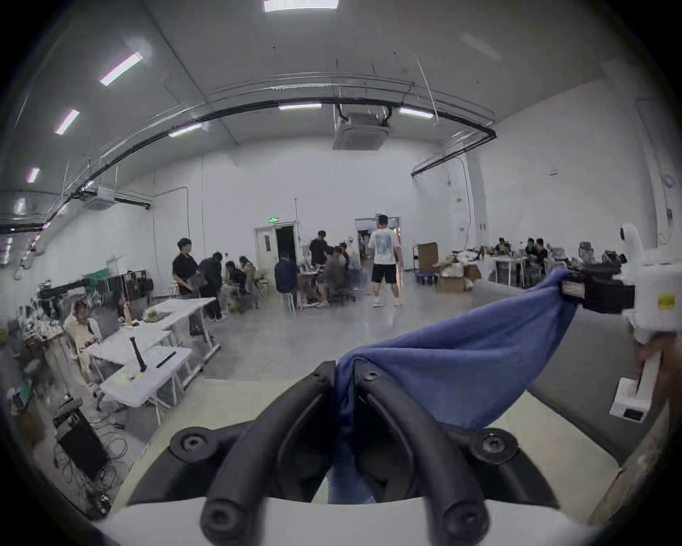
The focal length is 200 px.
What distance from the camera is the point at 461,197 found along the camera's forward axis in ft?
21.582

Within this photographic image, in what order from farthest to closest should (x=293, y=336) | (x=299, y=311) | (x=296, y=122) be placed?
(x=296, y=122)
(x=299, y=311)
(x=293, y=336)

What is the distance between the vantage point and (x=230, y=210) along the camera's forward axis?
6.102 metres

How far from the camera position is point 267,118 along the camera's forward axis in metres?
4.651

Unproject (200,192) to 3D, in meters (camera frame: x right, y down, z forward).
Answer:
(-5.077, -2.947, 5.794)

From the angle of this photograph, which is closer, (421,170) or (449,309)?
(449,309)

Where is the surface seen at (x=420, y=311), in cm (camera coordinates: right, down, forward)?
(145.3, 69.4, 352.1)

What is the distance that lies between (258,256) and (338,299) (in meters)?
3.575

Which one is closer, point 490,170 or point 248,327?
point 248,327

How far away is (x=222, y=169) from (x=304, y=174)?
121.46 inches

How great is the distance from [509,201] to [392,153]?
459.7 centimetres

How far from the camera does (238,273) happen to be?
13.413 ft

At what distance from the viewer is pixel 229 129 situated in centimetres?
465.3

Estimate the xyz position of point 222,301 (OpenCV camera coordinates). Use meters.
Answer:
(-2.623, 0.628, 3.970)

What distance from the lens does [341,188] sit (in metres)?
6.615

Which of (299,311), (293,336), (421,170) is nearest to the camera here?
(293,336)

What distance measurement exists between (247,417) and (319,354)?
5.294 feet

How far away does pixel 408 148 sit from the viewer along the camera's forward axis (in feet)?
21.856

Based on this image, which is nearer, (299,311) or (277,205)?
(299,311)

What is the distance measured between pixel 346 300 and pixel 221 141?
5.744 metres

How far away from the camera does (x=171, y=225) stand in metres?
5.715

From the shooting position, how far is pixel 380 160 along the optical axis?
6644 millimetres

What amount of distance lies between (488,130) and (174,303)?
22.270ft
